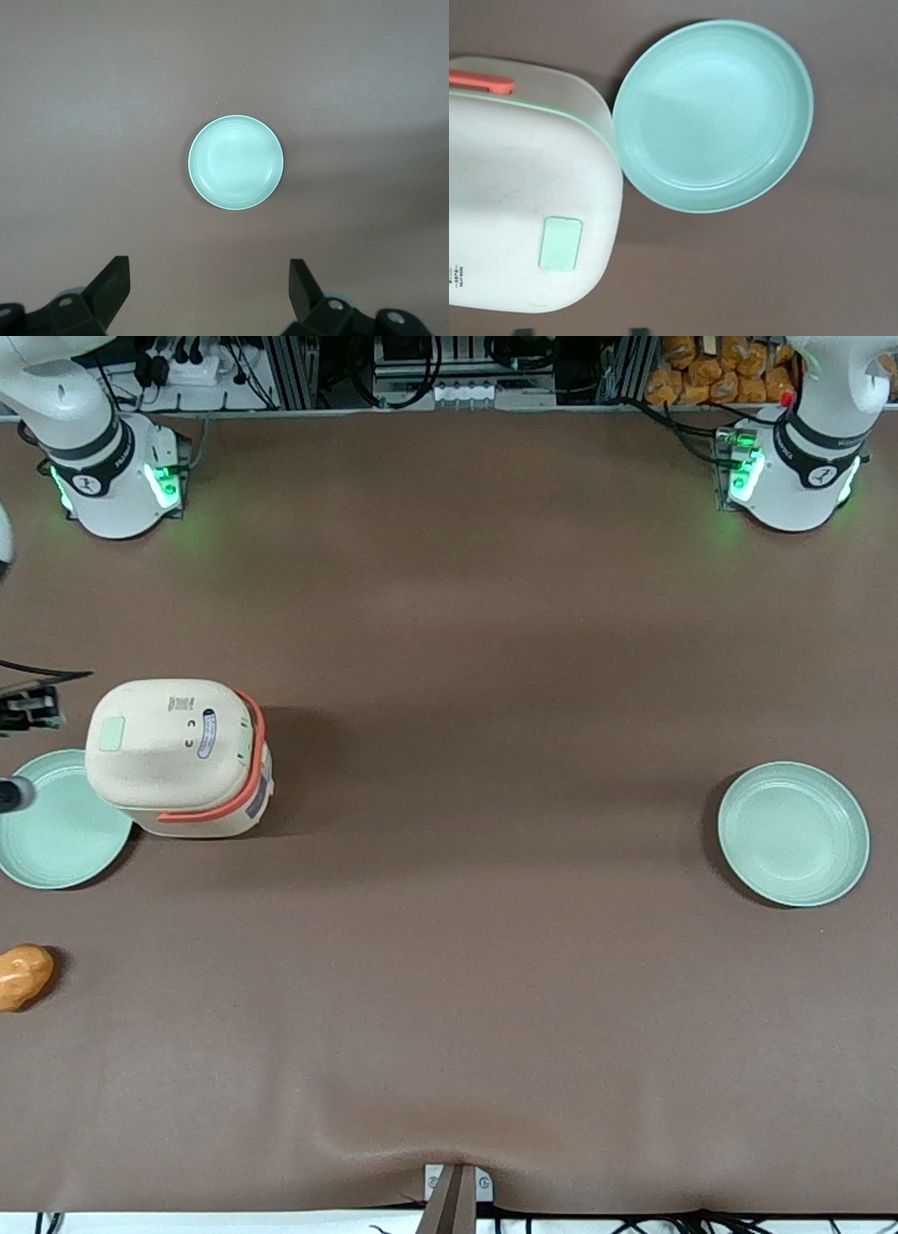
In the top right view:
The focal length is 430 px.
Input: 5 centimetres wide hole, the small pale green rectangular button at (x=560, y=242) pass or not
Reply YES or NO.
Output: YES
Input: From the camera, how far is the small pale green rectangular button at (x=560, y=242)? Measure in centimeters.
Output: 29.2 centimetres
